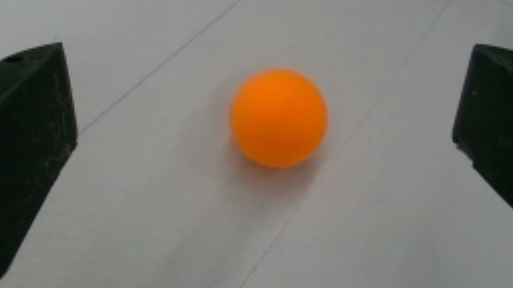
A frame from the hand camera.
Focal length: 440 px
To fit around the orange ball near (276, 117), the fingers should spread 3.8 centimetres.
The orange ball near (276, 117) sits 16.4 centimetres from the camera.
